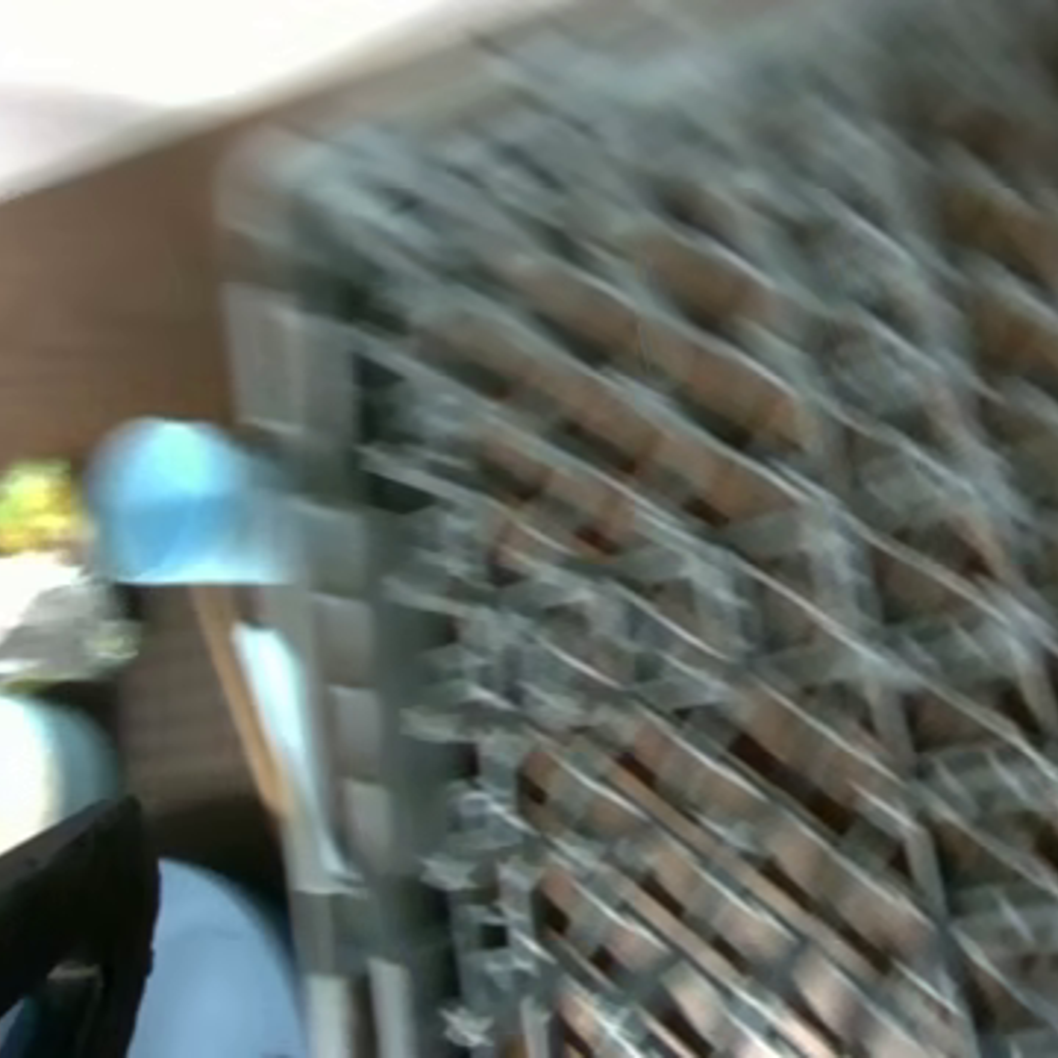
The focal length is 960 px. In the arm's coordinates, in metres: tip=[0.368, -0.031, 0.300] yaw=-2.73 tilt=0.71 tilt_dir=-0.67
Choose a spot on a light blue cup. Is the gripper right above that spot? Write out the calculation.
Light blue cup: pixel (180, 489)
Going straight down, the gripper lands at: (917, 752)
Error right in the picture ~ -0.335 m
Error up in the picture ~ 0.118 m
Picture right, in the arm's axes = (cos(yaw), sin(yaw)) = (cos(-2.73), sin(-2.73)) = (-0.916, -0.400)
Picture up, in the arm's axes = (-sin(yaw), cos(yaw)) = (0.400, -0.916)
Move = error right * picture right + error up * picture up = -0.335 * (-0.916, -0.400) + 0.118 * (0.400, -0.916) = (0.354, 0.026) m
Goal = tip + move = (0.368, -0.031) + (0.354, 0.026) = (0.722, -0.005) m
Distance to move = sqrt(0.354**2 + 0.026**2) = 0.355 m
Lined up (within 0.02 m)? 0.355 >= 0.02, so no
